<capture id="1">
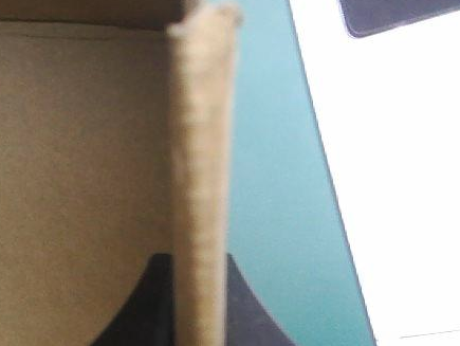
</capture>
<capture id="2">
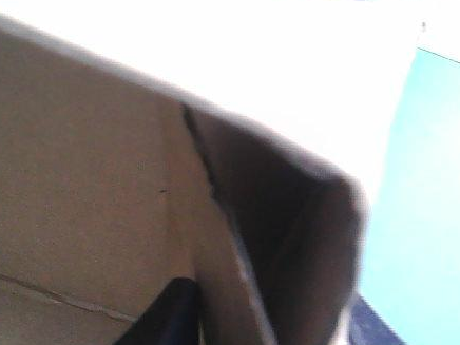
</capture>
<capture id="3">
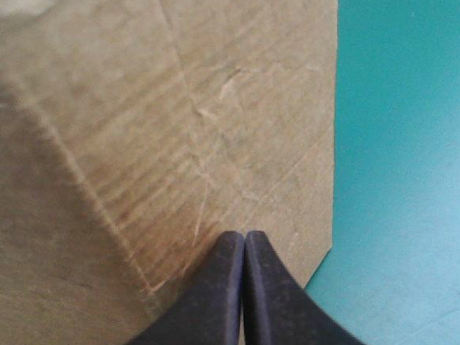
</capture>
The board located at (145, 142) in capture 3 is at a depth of 3.2 inches.
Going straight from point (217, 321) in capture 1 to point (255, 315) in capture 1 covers 0.3 inches.
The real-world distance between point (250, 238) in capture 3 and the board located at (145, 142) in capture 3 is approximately 1.8 inches.
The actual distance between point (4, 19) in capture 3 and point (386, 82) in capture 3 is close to 11.2 inches.
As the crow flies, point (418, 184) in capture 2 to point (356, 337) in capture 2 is 10.8 inches.
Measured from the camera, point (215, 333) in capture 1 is 3.5 inches away.
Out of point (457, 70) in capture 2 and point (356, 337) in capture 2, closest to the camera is point (356, 337) in capture 2.
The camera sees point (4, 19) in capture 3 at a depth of 2.1 inches.
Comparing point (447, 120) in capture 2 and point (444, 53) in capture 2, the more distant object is point (444, 53) in capture 2.
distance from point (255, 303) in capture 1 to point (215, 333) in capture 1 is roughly 0.4 inches
